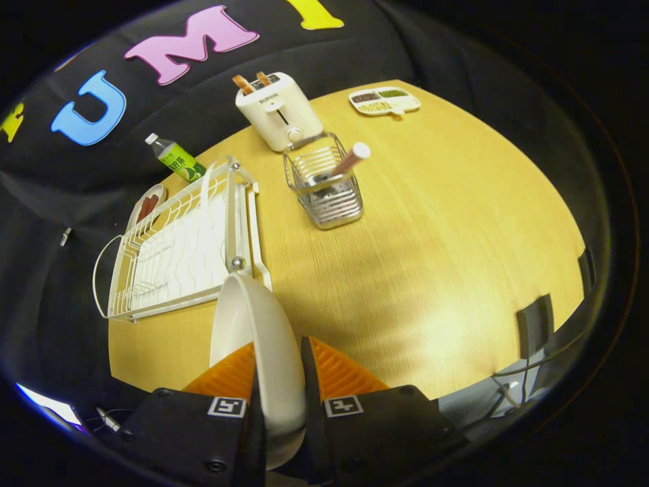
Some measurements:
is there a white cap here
yes
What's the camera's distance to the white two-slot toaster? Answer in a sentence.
The white two-slot toaster has a depth from the camera of 0.328 m.
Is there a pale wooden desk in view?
yes
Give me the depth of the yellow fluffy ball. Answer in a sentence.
I can't see the yellow fluffy ball here.
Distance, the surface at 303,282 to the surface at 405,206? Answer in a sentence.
A string stretched from the surface at 303,282 to the surface at 405,206 would measure 0.186 m.
